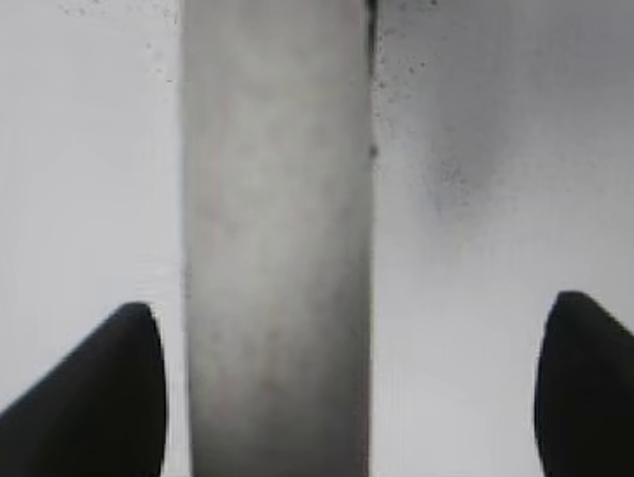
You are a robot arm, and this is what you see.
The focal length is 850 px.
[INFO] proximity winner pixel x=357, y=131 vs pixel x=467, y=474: Pixel x=357, y=131
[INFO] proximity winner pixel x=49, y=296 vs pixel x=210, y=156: Pixel x=210, y=156
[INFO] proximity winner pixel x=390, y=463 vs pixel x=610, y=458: Pixel x=610, y=458
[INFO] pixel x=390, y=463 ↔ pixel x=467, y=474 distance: 27 mm
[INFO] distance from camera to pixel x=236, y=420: 83 mm
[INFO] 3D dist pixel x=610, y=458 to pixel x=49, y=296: 200 mm
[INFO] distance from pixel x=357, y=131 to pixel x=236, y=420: 30 mm
